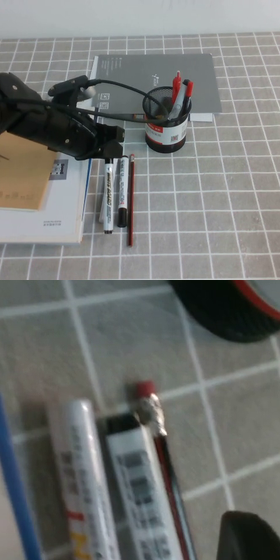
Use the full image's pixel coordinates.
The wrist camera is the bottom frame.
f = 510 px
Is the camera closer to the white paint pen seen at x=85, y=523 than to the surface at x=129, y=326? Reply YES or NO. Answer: YES
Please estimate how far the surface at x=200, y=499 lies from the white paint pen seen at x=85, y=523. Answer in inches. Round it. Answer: 2 in
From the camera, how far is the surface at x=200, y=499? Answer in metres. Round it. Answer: 0.20 m
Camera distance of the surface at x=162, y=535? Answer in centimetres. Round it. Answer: 17 cm
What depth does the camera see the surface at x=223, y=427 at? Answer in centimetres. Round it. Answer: 21 cm
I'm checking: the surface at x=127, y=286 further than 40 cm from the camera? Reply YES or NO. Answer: NO
